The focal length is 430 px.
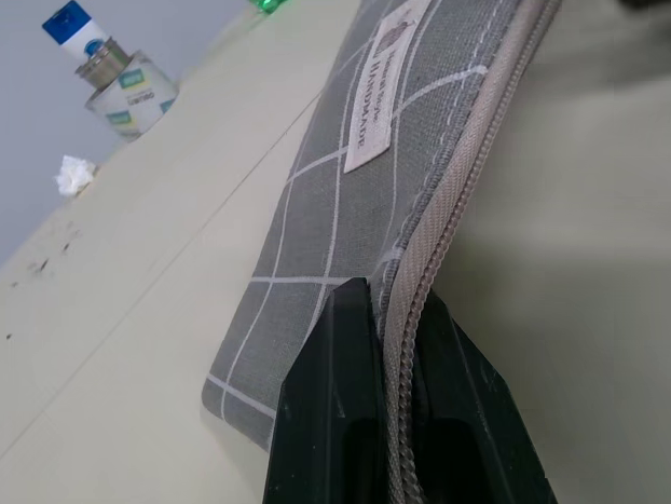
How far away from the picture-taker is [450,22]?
106 millimetres

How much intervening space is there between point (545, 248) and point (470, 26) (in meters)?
0.062

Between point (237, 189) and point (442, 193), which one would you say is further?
point (237, 189)

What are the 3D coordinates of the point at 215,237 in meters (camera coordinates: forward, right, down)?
(0.245, -0.069, -0.008)

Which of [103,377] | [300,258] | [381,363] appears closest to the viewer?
[381,363]

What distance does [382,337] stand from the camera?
0.069m

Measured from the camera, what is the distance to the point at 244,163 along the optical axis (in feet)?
0.929

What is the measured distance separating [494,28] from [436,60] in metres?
0.019

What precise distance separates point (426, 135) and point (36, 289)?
41.3 centimetres

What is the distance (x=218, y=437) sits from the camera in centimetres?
14.8

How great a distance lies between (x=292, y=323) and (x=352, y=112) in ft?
0.229

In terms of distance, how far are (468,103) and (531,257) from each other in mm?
55

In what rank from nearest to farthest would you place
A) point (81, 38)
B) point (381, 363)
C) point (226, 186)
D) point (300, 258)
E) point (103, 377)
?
point (381, 363) < point (300, 258) < point (103, 377) < point (226, 186) < point (81, 38)

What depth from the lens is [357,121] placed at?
0.439 ft

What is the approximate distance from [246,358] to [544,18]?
12.4 centimetres

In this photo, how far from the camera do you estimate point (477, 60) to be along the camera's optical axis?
0.284 feet

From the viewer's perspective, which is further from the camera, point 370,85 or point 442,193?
point 370,85

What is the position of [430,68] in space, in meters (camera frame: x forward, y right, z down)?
(0.105, 0.023, -0.045)

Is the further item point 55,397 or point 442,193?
point 55,397

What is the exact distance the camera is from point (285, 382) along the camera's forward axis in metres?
0.067

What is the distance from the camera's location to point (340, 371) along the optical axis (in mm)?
63

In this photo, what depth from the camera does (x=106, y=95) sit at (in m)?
0.465

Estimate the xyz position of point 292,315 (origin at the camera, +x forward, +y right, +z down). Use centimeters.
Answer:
(13.2, -1.3, 2.0)
